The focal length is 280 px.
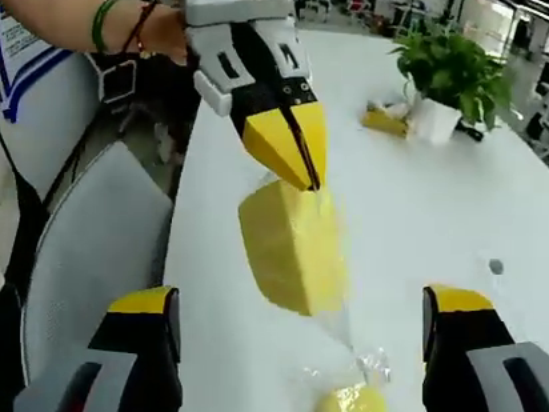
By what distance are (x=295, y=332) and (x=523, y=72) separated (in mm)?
5371

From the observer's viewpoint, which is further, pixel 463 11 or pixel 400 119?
pixel 463 11

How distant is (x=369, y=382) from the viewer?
31.3 cm

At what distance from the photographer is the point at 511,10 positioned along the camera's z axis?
2859mm

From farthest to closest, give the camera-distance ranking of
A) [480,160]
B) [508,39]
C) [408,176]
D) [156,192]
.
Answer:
1. [508,39]
2. [480,160]
3. [408,176]
4. [156,192]

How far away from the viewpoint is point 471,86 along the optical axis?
521 mm

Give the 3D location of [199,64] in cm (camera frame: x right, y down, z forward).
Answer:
(-4.8, -8.5, 15.2)

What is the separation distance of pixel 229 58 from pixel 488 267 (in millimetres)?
562

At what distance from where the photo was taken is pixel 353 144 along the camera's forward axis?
673mm

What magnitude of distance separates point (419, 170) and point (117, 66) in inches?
75.40

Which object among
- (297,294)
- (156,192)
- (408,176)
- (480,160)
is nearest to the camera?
(297,294)

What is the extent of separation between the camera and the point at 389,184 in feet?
1.899

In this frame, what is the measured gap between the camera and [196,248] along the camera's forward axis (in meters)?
0.455

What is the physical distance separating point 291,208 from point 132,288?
13.37 inches

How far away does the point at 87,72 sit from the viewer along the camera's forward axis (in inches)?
64.69

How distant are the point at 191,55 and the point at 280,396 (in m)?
0.380

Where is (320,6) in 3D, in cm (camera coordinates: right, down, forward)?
(82.8, -384.8, 438.6)

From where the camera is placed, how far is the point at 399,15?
164.22 inches

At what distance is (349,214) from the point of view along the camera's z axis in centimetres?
51.9

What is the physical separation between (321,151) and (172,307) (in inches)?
4.31

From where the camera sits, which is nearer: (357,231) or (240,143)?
(357,231)

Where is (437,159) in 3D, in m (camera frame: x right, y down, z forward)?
(0.433, -0.114, 0.651)
